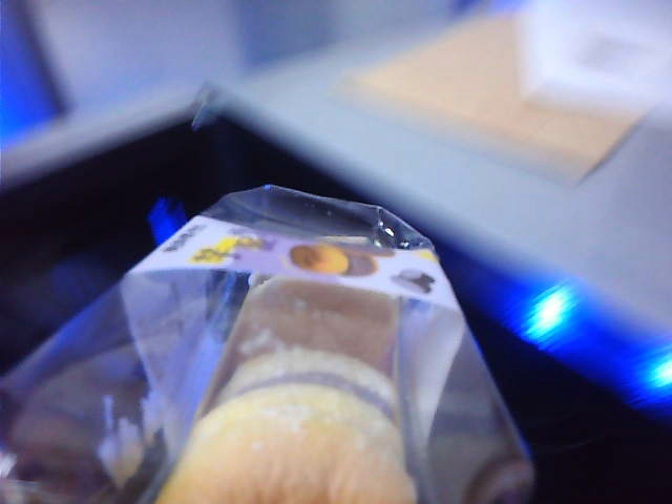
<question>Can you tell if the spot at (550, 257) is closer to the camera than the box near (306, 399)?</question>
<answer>no</answer>
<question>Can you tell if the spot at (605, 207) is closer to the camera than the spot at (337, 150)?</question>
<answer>yes</answer>
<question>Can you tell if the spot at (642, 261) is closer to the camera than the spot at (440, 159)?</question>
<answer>yes</answer>
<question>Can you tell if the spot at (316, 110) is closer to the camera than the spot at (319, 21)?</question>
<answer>yes</answer>
